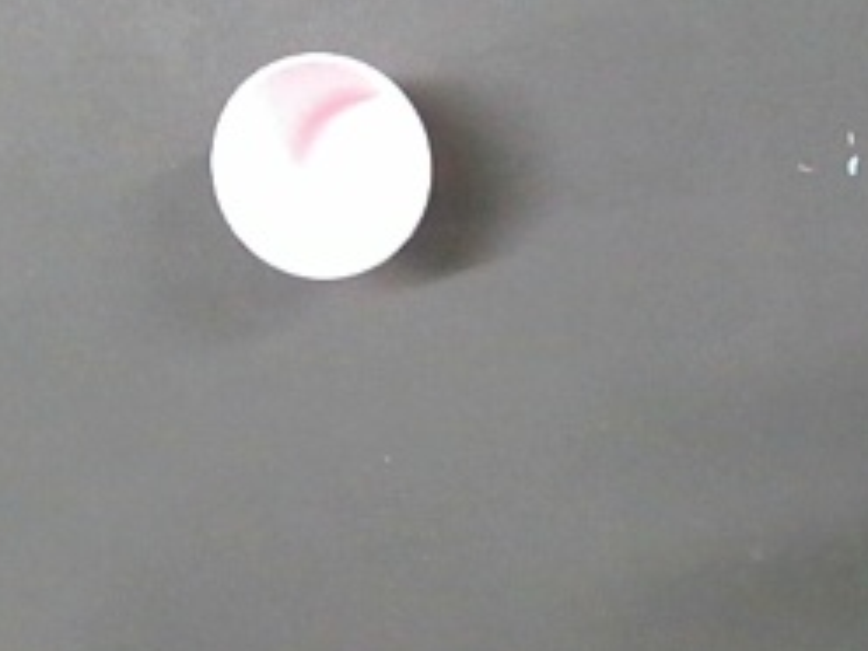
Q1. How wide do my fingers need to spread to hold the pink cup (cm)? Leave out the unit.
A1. 7.8

